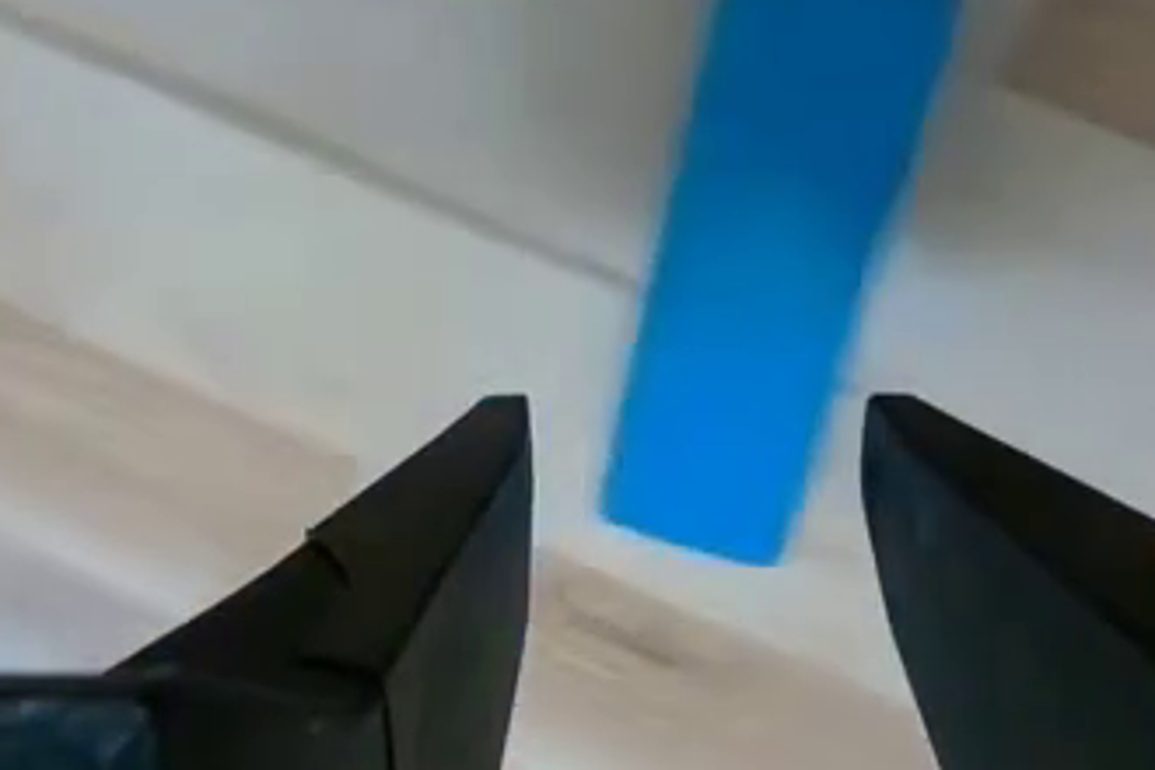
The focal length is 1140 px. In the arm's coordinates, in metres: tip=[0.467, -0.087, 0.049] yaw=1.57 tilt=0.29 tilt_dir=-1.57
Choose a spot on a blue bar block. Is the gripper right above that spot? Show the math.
Blue bar block: pixel (768, 246)
Going straight down, the gripper lands at: (740, 350)
Offset right in the picture ≈ 0.003 m
Offset up in the picture ≈ 0.013 m
Picture right, in the arm's axes = (cos(yaw), sin(yaw)) = (cos(1.57), sin(1.57)) = (0.001, 1.000)
Picture up, in the arm's axes = (-sin(yaw), cos(yaw)) = (-1.000, 0.001)
Move = offset right * picture right + offset up * picture up = 0.003 * (0.001, 1.000) + 0.013 * (-1.000, 0.001) = (-0.013, 0.003) m
Target = tip + move = (0.467, -0.087) + (-0.013, 0.003) = (0.454, -0.084) m
Length of the move = sqrt((-0.013)^2 + 0.003^2) = 0.013 m
Lined up (within 0.02 m)? 0.013 < 0.02, so yes
